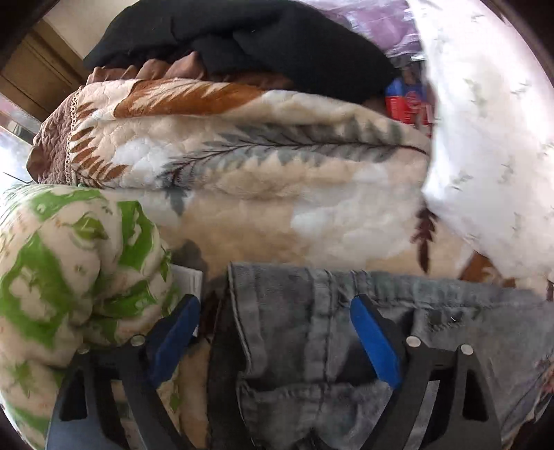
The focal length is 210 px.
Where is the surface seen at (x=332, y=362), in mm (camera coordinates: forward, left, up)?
(124, -40, -86)

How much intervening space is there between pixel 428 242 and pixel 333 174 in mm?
107

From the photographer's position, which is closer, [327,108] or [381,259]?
[327,108]

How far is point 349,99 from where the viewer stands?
0.513 feet

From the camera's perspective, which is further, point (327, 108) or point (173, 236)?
point (173, 236)

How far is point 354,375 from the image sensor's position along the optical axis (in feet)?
0.393

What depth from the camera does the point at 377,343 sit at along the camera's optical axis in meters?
0.075

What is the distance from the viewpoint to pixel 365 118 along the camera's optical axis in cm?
13.4

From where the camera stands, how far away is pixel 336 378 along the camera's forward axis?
0.121 meters

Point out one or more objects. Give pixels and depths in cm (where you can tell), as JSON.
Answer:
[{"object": "cream fleece blanket", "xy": [277, 179], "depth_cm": 14.3}, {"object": "rolled green-patterned blanket", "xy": [69, 260]}]

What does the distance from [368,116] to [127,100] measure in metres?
0.225

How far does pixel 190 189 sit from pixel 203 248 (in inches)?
1.86

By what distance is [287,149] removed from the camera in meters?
0.144

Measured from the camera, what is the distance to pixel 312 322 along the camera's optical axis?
0.132 meters

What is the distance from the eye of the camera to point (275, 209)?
15.1 cm

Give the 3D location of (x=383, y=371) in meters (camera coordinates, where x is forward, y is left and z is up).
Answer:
(0.065, -0.044, -0.054)

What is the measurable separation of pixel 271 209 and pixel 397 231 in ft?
0.337
